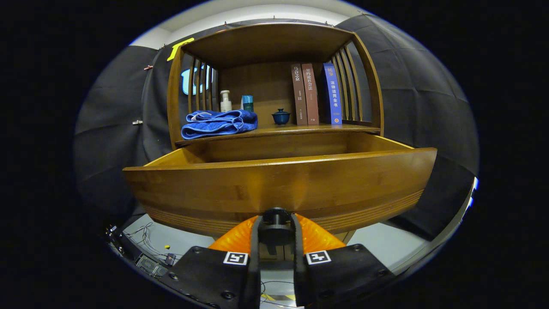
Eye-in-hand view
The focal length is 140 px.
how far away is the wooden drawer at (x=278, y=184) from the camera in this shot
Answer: 13.5 centimeters
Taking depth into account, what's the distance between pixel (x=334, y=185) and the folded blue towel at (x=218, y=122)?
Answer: 28.7 centimeters
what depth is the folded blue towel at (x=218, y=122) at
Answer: 29.8 centimeters
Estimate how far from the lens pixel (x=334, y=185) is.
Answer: 13.6 centimeters
